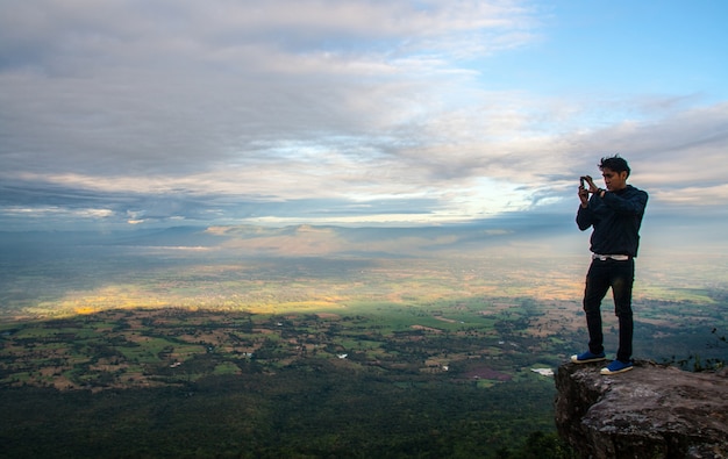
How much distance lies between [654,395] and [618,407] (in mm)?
734

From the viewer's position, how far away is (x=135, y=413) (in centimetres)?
7150

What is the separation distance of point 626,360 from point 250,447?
180 ft

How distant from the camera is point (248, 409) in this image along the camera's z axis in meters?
73.1

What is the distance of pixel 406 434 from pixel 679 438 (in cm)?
5479

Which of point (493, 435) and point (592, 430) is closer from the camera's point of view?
point (592, 430)

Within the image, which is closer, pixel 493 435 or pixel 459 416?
pixel 493 435

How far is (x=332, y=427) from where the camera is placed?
6288 cm

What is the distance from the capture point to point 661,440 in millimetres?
6891

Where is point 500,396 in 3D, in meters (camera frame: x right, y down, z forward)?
(23.07, 28.28, 76.12)

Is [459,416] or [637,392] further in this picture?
[459,416]

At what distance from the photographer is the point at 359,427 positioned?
61.6 meters

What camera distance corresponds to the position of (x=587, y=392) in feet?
31.0

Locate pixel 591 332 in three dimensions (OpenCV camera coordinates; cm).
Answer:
(514, 234, 1020)

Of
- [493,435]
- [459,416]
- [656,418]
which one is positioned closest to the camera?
[656,418]

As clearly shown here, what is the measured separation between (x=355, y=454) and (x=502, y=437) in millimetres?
16210

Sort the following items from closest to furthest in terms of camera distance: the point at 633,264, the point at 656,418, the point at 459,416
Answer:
the point at 656,418 → the point at 633,264 → the point at 459,416

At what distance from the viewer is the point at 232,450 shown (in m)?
53.8

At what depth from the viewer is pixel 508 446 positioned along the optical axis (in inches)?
1689

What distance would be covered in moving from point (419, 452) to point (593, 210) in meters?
45.8

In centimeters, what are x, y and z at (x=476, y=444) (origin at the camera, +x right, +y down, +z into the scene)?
(1185, 2271, 4759)

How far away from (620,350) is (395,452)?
150 feet

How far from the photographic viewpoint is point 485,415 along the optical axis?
202 feet
